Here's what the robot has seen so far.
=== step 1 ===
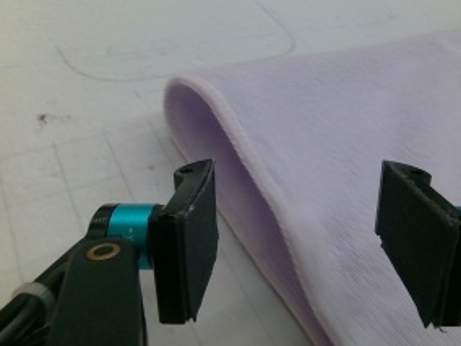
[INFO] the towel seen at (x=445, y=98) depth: 8.2 inches.
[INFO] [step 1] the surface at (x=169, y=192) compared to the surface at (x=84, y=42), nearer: The surface at (x=169, y=192).
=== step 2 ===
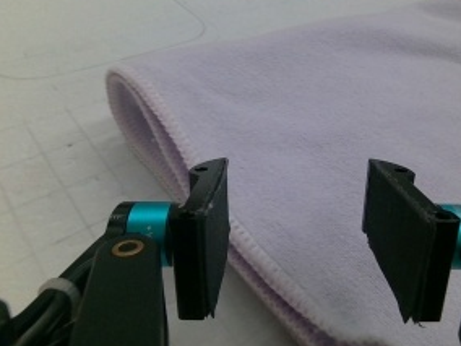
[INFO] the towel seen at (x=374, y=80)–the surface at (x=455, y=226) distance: 7.3 inches.
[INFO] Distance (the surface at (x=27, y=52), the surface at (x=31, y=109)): 2.2 inches.
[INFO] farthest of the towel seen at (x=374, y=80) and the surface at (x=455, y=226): The towel seen at (x=374, y=80).
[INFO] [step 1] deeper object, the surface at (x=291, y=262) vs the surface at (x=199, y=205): The surface at (x=291, y=262).
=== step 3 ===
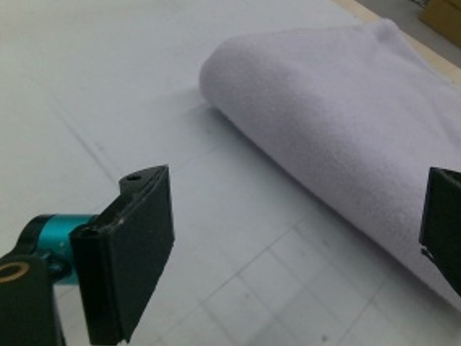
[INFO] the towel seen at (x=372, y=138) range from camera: 6.3 inches.
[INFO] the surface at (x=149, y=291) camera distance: 3.3 inches.
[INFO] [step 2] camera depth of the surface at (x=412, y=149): 7.5 inches.
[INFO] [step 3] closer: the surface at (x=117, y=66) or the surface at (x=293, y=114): The surface at (x=293, y=114).
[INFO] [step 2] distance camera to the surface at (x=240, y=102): 7.5 inches.
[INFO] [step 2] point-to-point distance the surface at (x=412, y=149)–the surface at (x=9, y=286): 7.7 inches.
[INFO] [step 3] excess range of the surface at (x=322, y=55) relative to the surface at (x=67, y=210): 2.1 inches.
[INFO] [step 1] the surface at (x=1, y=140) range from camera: 5.8 inches.
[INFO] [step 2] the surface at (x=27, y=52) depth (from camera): 8.6 inches.
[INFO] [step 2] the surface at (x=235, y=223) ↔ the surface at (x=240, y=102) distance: 3.5 inches.
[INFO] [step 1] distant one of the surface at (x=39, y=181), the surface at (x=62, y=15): The surface at (x=62, y=15).
